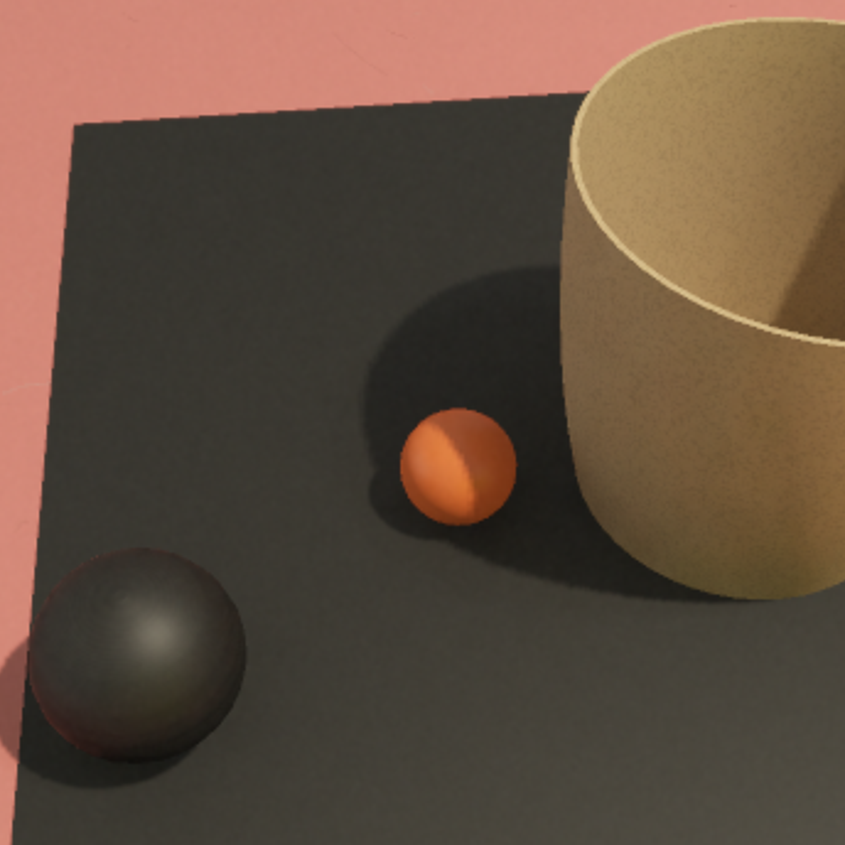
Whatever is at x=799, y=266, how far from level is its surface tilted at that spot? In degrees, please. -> 81
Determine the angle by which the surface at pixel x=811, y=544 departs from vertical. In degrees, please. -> 9
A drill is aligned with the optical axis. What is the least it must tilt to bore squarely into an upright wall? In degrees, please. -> 49
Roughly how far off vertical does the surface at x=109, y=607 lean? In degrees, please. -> 82
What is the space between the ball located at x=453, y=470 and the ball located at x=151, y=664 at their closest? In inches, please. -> 1.9
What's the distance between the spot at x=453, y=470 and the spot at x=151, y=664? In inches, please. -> 3.0
